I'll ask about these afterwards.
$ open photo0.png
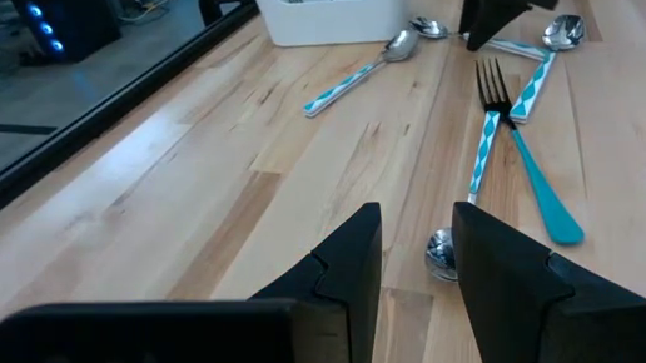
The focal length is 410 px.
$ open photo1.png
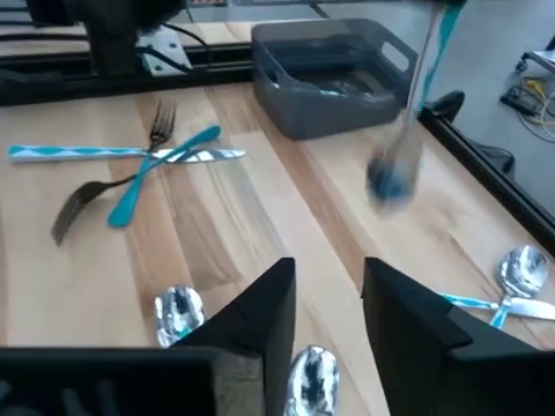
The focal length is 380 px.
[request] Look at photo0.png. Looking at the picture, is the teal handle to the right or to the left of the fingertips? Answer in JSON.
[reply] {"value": "right"}
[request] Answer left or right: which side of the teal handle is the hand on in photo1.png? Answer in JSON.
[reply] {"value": "right"}
